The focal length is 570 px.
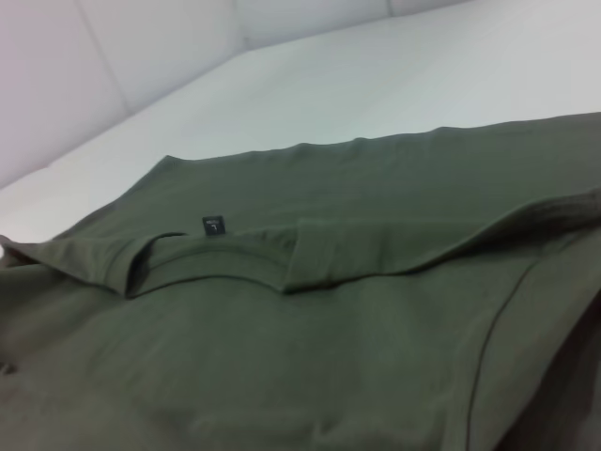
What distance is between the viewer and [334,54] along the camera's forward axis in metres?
1.019

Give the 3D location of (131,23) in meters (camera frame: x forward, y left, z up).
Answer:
(1.135, 0.344, 0.403)

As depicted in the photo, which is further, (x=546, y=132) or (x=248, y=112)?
(x=248, y=112)

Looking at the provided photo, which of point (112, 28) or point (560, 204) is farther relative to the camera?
point (112, 28)

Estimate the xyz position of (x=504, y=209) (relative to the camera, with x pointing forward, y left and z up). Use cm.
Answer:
(38.4, -13.3, 1.2)

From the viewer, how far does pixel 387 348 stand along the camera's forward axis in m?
0.298

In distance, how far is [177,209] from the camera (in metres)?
0.571

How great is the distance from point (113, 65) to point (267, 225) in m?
0.789

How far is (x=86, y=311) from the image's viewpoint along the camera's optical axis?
0.429m

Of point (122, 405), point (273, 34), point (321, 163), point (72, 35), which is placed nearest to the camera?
point (122, 405)

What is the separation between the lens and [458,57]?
74.6cm

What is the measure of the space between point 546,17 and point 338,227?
571 mm

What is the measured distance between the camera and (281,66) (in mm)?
1093

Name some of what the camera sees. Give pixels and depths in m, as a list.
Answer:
- small dark tag (214, 226): 0.471 m

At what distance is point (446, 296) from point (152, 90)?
99.7cm

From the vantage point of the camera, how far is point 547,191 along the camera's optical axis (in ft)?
1.274

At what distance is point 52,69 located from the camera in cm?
100.0

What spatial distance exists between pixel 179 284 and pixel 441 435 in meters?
0.238
